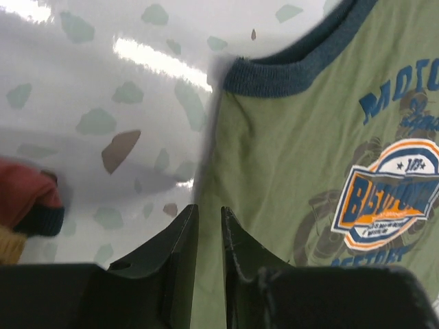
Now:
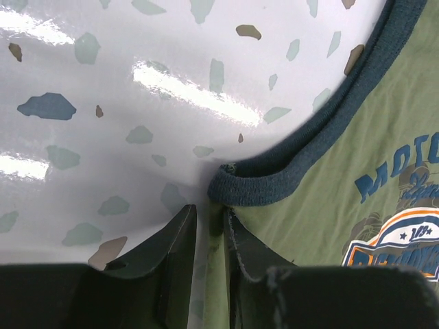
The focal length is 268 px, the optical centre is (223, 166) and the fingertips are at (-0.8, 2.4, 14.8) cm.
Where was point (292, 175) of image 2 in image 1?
[307, 68]
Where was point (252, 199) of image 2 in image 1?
[269, 89]
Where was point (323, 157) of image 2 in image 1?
[332, 65]
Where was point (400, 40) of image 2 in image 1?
out of view
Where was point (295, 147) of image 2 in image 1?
[307, 49]
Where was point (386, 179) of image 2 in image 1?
[388, 101]
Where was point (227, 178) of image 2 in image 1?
[245, 65]
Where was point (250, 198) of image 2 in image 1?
[267, 87]
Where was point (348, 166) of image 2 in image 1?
[354, 81]
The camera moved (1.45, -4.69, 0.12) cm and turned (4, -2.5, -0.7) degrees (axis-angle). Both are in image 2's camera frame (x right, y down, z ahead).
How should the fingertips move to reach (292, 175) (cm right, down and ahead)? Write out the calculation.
Same point in image 1: (307, 68)
Lens distortion: small
With the camera's turn undone = (307, 68) rotated by (-4, 2.5, 0.7) degrees = (319, 89)
Disparity in y = 89 - 175 = -86 px
Pixels from centre = 89 - 166 = -77 px
Depth = (focal length * move down - pixels from centre * move ahead) / disparity = (268 * (-4.69) - (-77) * 0.12) / (-86) = (-1256.92 - (-9.24)) / (-86) = -1247.68 / (-86) = 14.5 cm
Right of the camera = (x - centre x) * depth / focal length = (292 - 223) * 14.5 / 268 = 3.7 cm
Down from the camera = (y - centre y) * depth / focal length = (175 - 166) * 14.5 / 268 = 0.5 cm
From the fingertips = (right, down, depth) - fingertips = (3.7, 0.5, 14.5) - (-0.8, 2.4, 14.8) = (4.5, -1.9, -0.3) cm
Between the fingers? maybe
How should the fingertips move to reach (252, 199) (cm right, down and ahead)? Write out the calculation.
Same point in image 1: (269, 89)
Lens distortion: small
With the camera's turn undone = (269, 89) rotated by (-4, 2.5, 0.7) degrees = (281, 109)
Disparity in y = 109 - 199 = -90 px
Pixels from centre = 109 - 166 = -57 px
Depth = (focal length * move down - pixels from centre * move ahead) / disparity = (268 * (-4.69) - (-57) * 0.12) / (-90) = (-1256.92 - (-6.84)) / (-90) = -1250.08 / (-90) = 13.9 cm
Right of the camera = (x - centre x) * depth / focal length = (252 - 223) * 13.9 / 268 = 1.5 cm
Down from the camera = (y - centre y) * depth / focal length = (199 - 166) * 13.9 / 268 = 1.7 cm
From the fingertips = (right, down, depth) - fingertips = (1.5, 1.7, 13.9) - (-0.8, 2.4, 14.8) = (2.3, -0.7, -0.9) cm
Between the fingers? maybe
